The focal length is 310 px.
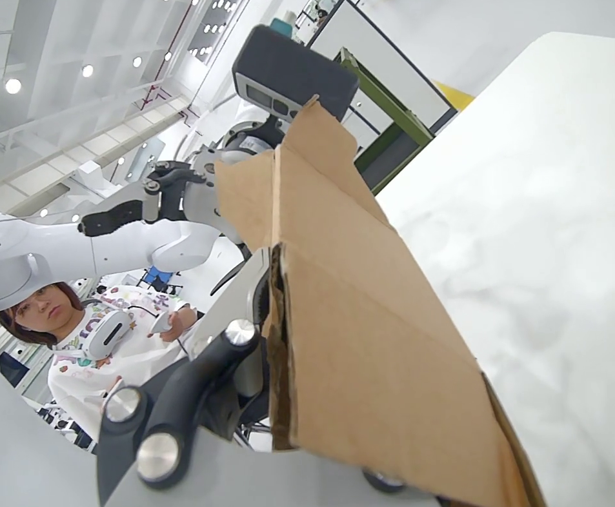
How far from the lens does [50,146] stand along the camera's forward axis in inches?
168.94

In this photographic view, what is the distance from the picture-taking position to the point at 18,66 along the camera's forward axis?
3388mm

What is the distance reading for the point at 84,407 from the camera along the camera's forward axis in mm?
756

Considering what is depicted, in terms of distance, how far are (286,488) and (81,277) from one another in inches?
21.80

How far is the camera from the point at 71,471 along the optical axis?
357 mm

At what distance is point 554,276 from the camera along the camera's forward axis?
255 mm

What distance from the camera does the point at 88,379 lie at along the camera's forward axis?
30.69 inches

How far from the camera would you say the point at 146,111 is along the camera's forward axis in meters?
5.518

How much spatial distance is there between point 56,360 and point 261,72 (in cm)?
101.5

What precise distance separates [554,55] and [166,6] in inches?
254.75

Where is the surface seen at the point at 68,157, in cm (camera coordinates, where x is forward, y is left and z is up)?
(447.4, 376.9, 152.1)

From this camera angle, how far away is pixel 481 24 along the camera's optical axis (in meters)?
1.559

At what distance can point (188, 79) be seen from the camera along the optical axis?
5.636 metres

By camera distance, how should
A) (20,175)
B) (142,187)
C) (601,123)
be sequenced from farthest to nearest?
(20,175) → (601,123) → (142,187)

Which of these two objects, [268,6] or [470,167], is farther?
[268,6]

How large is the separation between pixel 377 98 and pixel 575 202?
1.810 feet

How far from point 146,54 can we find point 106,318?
6.136m

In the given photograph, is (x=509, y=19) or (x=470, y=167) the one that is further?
(x=509, y=19)

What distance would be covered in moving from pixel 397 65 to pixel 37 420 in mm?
1513

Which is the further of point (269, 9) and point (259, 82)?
point (269, 9)

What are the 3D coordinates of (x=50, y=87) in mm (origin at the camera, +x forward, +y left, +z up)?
(3881, 3641, 2359)

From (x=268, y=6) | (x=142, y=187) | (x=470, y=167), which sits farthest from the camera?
(x=268, y=6)

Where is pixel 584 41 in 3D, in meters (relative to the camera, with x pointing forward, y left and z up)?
(0.330, -0.324, 0.246)
